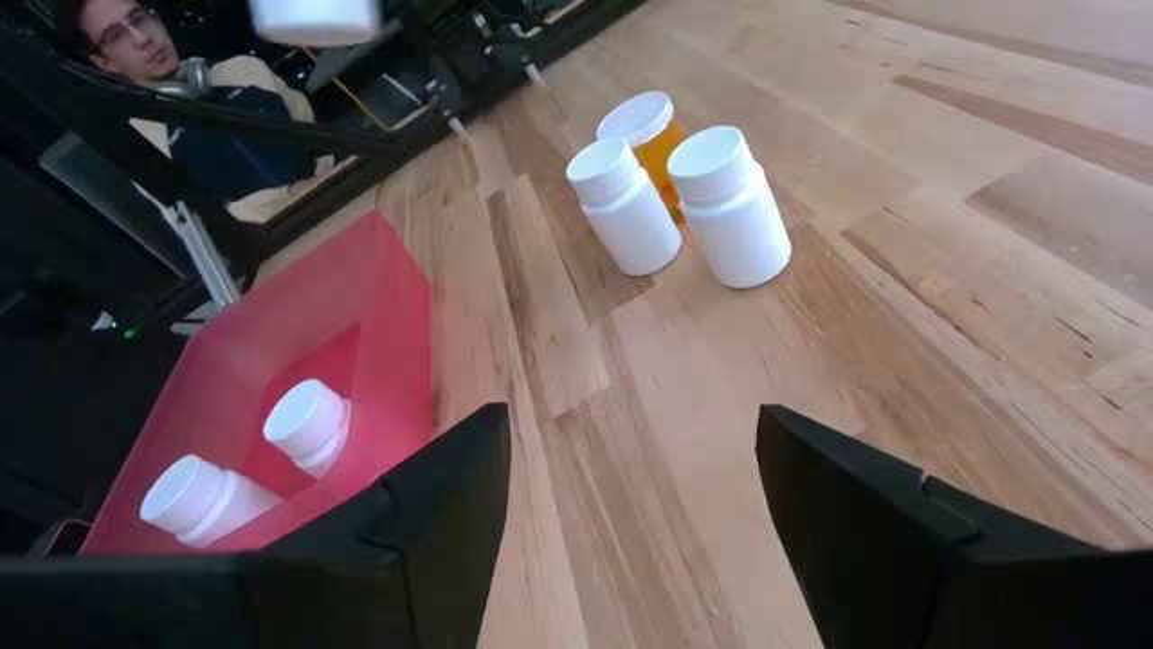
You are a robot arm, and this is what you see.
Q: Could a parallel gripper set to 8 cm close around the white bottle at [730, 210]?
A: Yes
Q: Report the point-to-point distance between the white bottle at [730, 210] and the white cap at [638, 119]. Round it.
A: 9 cm
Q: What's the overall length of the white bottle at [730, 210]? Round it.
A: 8 cm
